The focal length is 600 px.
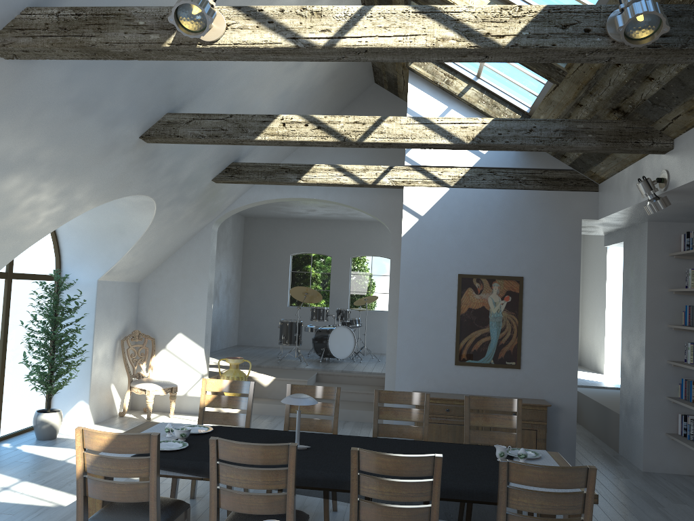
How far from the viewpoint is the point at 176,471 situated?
11.7ft

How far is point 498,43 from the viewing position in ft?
10.2

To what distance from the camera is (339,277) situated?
13.6 m

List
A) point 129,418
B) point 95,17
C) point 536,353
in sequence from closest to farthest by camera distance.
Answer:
1. point 95,17
2. point 536,353
3. point 129,418

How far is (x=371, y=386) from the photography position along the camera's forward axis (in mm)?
9765

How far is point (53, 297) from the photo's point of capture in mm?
6801

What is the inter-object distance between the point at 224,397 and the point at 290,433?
983 mm

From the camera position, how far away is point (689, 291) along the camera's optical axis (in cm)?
633

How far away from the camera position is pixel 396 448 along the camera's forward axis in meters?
4.15

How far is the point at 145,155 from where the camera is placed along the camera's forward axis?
5744 millimetres

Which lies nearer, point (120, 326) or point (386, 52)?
point (386, 52)

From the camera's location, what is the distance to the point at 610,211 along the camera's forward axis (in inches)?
253

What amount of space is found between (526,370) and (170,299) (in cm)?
496

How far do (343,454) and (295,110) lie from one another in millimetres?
4665

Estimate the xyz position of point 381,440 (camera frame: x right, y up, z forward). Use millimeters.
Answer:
(248, -1306, 4361)

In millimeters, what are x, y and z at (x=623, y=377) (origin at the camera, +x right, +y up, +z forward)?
(3370, -1426, 7333)

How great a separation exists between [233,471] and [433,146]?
3209mm

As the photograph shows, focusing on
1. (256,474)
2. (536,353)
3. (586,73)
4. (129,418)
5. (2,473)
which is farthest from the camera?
(129,418)

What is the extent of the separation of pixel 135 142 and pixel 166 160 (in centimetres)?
71

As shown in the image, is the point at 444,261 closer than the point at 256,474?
No

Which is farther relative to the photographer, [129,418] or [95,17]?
[129,418]

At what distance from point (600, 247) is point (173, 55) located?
1037 cm

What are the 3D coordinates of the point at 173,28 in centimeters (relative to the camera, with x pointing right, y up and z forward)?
(-95, 128, 331)
